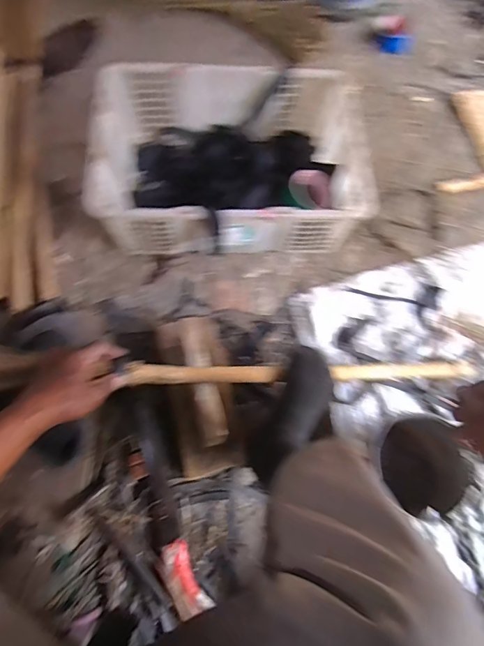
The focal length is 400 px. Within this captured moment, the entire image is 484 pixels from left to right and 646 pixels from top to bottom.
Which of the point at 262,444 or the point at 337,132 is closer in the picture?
the point at 262,444

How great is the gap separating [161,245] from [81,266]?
0.158 m

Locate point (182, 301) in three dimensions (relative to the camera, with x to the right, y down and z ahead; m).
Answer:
(-0.114, -0.042, 0.767)

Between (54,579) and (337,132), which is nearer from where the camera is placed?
(54,579)

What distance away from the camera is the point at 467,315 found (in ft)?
2.567

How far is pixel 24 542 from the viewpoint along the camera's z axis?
0.600 metres

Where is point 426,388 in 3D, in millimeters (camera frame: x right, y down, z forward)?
(329, 118, 714)

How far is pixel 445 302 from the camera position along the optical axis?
2.560 feet

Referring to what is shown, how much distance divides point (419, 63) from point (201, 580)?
121.2 centimetres

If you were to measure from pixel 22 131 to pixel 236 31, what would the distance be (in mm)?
598

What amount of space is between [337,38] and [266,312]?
0.745 metres

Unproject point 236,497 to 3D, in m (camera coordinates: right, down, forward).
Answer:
(-0.010, 0.289, 0.661)

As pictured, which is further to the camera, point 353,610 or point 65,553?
point 65,553

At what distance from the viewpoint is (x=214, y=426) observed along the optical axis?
0.588m

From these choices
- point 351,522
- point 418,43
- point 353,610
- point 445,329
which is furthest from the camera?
point 418,43

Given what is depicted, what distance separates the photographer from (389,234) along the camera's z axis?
2.784 feet

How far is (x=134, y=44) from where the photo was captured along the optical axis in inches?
39.08

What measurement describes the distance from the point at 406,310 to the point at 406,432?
23.4 centimetres

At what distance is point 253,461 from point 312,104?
2.353 ft

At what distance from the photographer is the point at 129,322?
757 millimetres

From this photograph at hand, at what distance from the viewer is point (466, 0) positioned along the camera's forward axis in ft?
3.436

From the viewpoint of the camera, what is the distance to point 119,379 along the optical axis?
54.7 centimetres

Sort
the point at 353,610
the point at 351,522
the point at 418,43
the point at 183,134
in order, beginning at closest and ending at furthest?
the point at 353,610 → the point at 351,522 → the point at 183,134 → the point at 418,43
